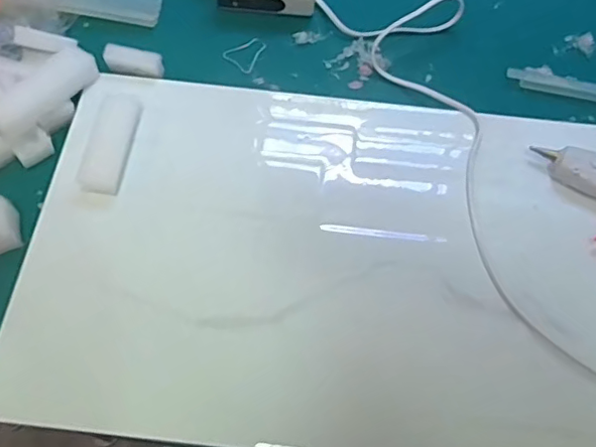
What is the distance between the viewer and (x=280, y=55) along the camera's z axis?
21.71 inches

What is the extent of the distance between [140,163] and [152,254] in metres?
0.080

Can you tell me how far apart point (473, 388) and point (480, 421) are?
0.076ft

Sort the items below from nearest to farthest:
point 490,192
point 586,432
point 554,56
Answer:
point 586,432
point 490,192
point 554,56

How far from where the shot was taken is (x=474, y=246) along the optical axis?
461 millimetres

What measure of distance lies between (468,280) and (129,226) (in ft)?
0.877

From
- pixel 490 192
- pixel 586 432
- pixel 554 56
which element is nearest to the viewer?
pixel 586 432

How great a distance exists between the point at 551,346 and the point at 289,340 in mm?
192

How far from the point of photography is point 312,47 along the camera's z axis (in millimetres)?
555

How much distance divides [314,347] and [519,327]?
0.154 metres

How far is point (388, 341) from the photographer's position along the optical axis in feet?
1.453

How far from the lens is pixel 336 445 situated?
1.395ft

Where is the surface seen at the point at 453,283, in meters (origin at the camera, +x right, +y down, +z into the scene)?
(0.119, 0.046, 0.445)

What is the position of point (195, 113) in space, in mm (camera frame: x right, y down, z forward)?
(-89, -96, 498)

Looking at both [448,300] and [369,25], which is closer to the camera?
[448,300]

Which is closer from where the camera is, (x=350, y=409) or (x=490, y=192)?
(x=350, y=409)

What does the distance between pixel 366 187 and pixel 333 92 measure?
4.51 inches

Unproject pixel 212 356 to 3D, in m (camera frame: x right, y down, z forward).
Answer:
(-0.063, 0.098, 0.432)

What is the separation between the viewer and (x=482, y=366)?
17.15 inches

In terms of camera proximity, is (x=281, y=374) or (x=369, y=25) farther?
(x=369, y=25)

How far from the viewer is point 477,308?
44.0 centimetres

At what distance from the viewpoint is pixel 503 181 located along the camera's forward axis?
48.4cm

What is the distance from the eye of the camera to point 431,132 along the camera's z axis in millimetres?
498
